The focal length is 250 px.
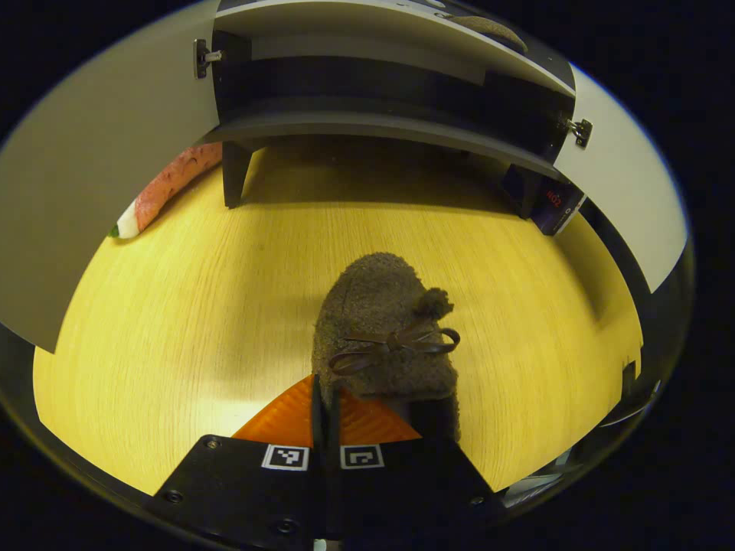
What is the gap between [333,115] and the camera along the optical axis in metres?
0.228

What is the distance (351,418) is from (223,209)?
0.329 m

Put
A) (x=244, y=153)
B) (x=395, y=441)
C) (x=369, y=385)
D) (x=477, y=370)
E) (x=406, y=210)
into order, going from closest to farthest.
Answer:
(x=395, y=441)
(x=369, y=385)
(x=477, y=370)
(x=244, y=153)
(x=406, y=210)

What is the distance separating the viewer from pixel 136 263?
210 millimetres

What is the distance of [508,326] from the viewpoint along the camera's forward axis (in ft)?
0.810

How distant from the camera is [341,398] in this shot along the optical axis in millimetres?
113

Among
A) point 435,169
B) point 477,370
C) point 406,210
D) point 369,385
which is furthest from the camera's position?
point 435,169

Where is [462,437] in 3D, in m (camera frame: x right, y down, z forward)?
(0.096, 0.164, 0.166)

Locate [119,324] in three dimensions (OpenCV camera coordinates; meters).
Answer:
(-0.268, 0.062, 0.159)

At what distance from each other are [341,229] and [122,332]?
0.297m

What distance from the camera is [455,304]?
25.3 cm

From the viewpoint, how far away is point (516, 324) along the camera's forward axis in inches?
9.82

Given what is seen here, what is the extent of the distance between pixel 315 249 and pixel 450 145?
22.2 centimetres

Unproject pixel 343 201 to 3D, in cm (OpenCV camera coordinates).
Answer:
(-3.1, -11.8, 32.8)

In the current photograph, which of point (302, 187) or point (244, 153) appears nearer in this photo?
point (244, 153)

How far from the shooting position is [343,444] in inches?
2.92

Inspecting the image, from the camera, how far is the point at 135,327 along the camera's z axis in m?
0.165

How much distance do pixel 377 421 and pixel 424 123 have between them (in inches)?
13.72

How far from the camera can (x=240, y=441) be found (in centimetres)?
5.9

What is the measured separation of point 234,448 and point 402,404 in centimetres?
9.0

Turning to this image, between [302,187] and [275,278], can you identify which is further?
[302,187]

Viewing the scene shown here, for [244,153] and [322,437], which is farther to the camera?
[244,153]

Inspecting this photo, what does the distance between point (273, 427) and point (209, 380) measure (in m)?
0.128
